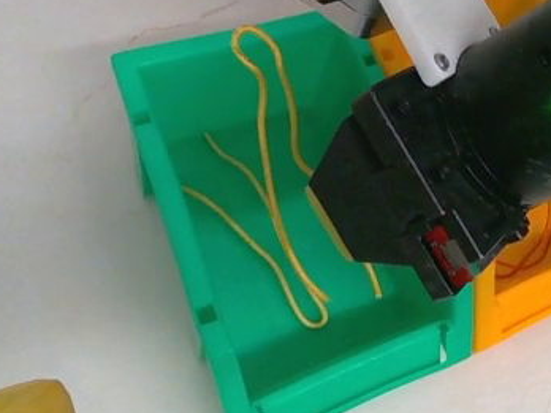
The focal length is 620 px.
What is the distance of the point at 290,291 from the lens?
32.5 cm

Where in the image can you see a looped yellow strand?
(274, 211)

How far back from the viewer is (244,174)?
0.348 m

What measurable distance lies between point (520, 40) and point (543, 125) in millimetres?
25

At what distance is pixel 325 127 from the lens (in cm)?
36.0

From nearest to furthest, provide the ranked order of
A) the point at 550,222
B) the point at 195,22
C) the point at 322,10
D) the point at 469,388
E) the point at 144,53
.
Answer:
the point at 322,10 < the point at 144,53 < the point at 469,388 < the point at 550,222 < the point at 195,22

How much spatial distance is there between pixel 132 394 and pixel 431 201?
7.45 inches

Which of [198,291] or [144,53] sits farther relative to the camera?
[144,53]

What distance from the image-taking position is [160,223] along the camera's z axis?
0.335m

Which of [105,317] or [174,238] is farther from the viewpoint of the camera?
[105,317]

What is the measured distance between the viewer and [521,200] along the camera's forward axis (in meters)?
0.190

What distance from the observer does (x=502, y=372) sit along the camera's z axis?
32.9 cm

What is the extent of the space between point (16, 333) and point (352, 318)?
0.533ft

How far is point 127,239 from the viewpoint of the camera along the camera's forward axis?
33.0 centimetres

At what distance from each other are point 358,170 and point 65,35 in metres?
0.230

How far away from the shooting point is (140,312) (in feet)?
1.040

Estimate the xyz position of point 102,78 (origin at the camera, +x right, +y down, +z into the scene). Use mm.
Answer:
(-98, -73, 361)

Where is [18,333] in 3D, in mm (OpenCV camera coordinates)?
(-120, 59, 306)
